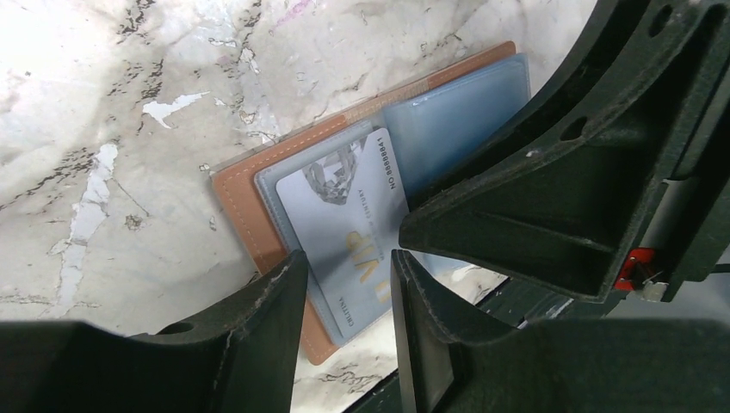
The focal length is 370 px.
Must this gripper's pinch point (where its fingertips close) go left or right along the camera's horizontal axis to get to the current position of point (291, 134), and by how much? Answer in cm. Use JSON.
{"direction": "left", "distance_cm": 2.3}

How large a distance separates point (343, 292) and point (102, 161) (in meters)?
0.104

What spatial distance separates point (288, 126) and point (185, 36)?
45mm

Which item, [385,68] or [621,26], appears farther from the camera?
[385,68]

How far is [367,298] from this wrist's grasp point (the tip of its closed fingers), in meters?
0.038

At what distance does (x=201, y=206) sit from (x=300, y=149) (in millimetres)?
43

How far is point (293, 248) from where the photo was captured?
0.152m

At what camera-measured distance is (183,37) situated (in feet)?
0.388

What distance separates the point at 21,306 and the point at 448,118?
17.2 centimetres

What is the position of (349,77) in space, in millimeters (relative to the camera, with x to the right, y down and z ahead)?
(-8, -55, 152)

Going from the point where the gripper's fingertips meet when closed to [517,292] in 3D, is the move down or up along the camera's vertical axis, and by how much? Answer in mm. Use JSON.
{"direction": "down", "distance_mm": 40}

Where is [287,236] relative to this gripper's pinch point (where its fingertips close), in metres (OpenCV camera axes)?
(-0.026, -0.009, 0.001)

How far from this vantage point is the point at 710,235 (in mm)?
112

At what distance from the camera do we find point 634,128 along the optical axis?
0.108 m

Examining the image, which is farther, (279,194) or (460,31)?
(460,31)

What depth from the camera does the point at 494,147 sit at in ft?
0.514

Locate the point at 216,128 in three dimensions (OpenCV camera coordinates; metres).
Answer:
(-0.054, -0.029, 0.131)

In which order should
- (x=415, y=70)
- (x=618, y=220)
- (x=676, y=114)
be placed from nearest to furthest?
(x=676, y=114) → (x=618, y=220) → (x=415, y=70)

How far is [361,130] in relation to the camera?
0.157m

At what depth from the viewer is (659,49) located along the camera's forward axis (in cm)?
9.4

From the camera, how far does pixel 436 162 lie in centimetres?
17.4

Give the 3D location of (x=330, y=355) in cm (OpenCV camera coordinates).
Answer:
(-1.9, 7.4, 19.0)

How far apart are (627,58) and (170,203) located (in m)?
0.151

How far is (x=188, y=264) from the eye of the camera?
5.48 inches

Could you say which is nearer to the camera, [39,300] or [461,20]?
[39,300]

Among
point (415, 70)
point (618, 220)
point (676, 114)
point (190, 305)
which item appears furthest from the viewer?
point (415, 70)
